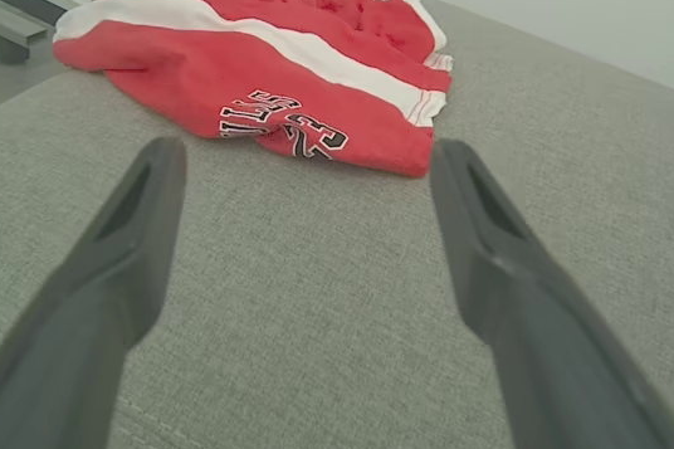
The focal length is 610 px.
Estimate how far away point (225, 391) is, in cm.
21.8
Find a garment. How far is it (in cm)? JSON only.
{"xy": [269, 54], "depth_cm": 34.5}
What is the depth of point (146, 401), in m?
0.21
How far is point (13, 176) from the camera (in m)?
0.28
